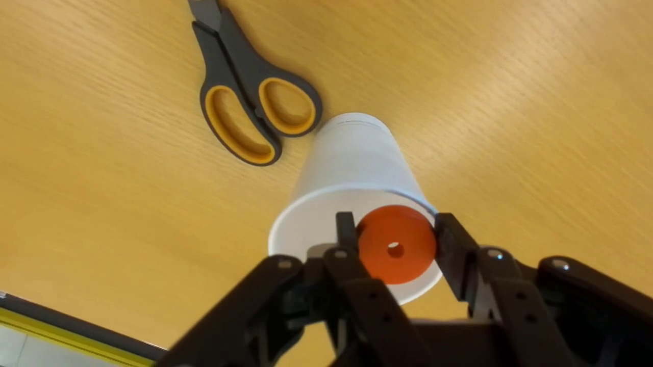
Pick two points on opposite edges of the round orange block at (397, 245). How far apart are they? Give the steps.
Actual size ≈ 3.5 cm
Endpoints: (395, 204), (399, 284)
Size in the image = √((399 − 395)² + (284 − 204)²) = 80 px
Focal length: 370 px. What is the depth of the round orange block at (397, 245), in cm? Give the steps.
Distance = focal length × actual size ÷ size in the image = 370 × 3.5 ÷ 80 = 16.2 cm
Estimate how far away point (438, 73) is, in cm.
23.6
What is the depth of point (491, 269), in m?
0.12
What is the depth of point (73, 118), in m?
0.26
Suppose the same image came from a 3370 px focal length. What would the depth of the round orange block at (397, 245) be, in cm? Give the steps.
Distance = focal length × actual size ÷ size in the image = 3370 × 3.5 ÷ 80 = 147.4 cm
